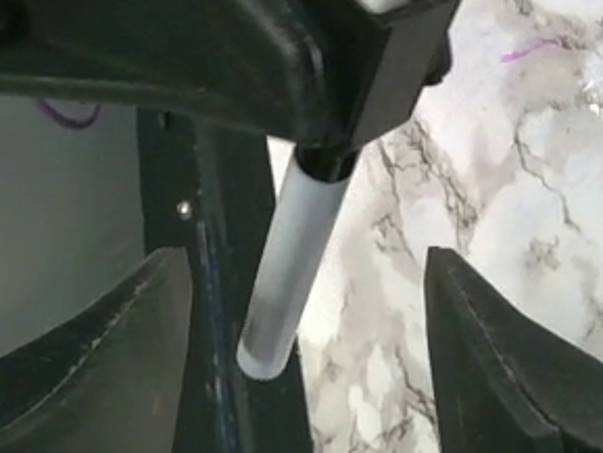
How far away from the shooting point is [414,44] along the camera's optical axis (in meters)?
0.09

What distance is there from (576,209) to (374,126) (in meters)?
0.24

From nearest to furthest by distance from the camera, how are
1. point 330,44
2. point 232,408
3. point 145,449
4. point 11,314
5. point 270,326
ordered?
point 330,44 < point 145,449 < point 270,326 < point 232,408 < point 11,314

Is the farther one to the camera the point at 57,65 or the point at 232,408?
the point at 232,408

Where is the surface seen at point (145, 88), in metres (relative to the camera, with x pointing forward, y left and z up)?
(0.110, 0.021, 0.019)

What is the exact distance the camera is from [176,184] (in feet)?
1.73

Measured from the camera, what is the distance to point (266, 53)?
0.09m

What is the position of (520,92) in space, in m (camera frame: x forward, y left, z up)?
(0.342, -0.093, 0.057)

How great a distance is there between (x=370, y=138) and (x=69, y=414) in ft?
0.14

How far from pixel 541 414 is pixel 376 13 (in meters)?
0.04

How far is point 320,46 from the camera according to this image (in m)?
0.09

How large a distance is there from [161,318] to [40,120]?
643 mm

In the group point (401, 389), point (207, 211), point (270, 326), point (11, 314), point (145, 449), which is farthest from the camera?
point (11, 314)

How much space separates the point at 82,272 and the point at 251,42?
1.753 feet

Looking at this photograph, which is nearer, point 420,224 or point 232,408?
point 420,224

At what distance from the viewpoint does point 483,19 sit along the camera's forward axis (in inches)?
14.44

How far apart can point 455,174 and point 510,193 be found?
0.104ft

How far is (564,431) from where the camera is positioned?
6.9 cm

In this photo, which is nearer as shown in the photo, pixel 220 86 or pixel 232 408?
pixel 220 86

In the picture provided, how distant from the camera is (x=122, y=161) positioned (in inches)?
23.29

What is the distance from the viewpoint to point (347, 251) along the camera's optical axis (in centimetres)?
40.1

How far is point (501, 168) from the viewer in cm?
34.2

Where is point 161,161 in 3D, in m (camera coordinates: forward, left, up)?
(0.547, 0.092, 0.043)
